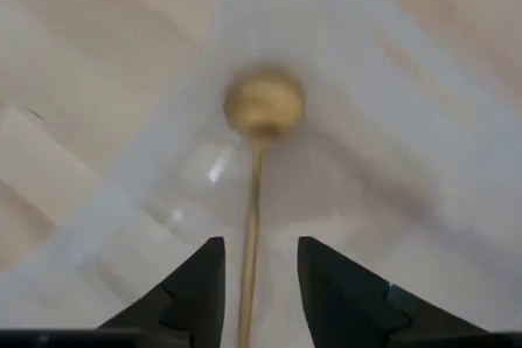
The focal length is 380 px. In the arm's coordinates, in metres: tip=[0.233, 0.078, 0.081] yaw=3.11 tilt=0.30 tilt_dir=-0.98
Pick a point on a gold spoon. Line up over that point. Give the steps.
Gold spoon: pixel (256, 195)
Going straight down, the gripper lands at: (284, 200)
Error right in the image ≈ -0.015 m
Error up in the image ≈ 0.003 m
Image right, in the arm's axes = (cos(yaw), sin(yaw)) = (cos(3.11), sin(3.11)) = (-1.000, 0.032)
Image up, in the arm's axes = (-sin(yaw), cos(yaw)) = (-0.032, -1.000)
Move = error right · image right + error up · image up = -0.015 · (-1.000, 0.032) + 0.003 · (-0.032, -1.000) = (0.015, -0.003) m
Goal = tip + move = (0.233, 0.078) + (0.015, -0.003) = (0.248, 0.075) m
Distance to move = √(0.015² + (-0.003)²) = 0.015 m
Lined up to begin with (within 0.02 m)? 0.015 < 0.02, so yes
